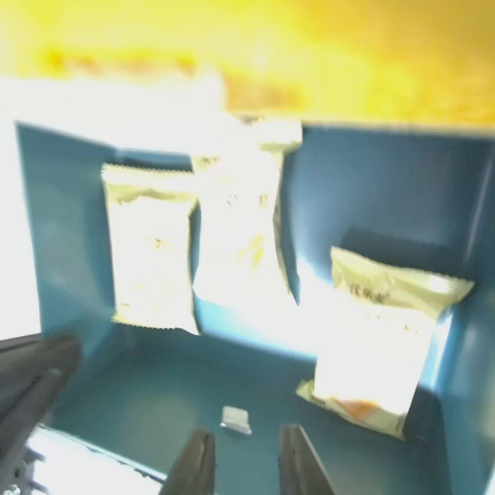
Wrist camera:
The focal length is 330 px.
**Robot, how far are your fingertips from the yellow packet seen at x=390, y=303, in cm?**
9.6 centimeters

